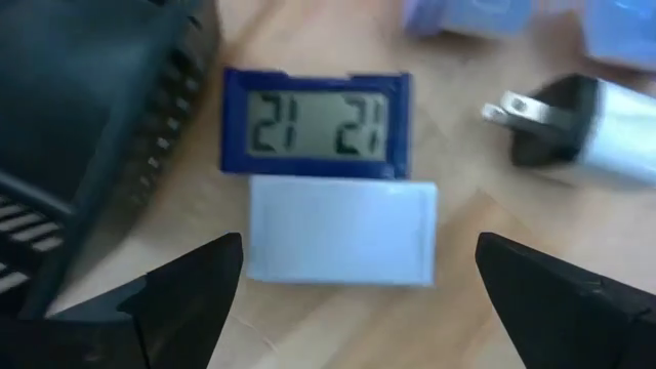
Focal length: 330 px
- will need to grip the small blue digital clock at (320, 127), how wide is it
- Approximately 3.1cm
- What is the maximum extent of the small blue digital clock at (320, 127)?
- Approximately 5.9cm
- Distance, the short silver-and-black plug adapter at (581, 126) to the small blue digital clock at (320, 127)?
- Approximately 7.6cm
